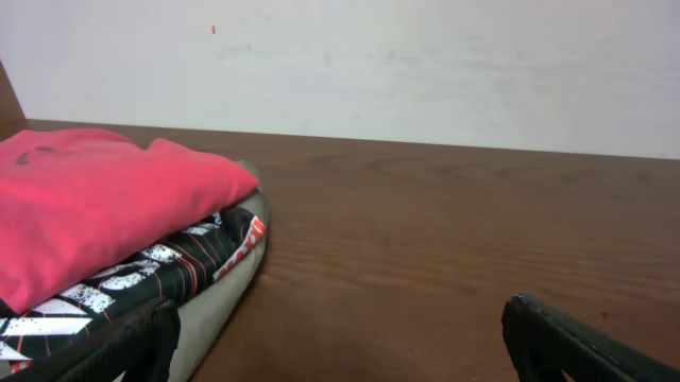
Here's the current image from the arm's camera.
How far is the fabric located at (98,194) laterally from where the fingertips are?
left: 6.8 inches
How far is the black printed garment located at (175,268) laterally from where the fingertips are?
left: 4.7 inches
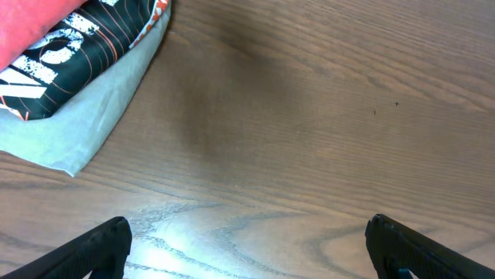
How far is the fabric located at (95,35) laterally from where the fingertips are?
left: 5.5 inches
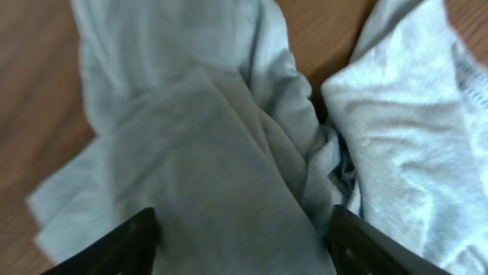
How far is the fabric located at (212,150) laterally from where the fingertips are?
left: 0.5 inches
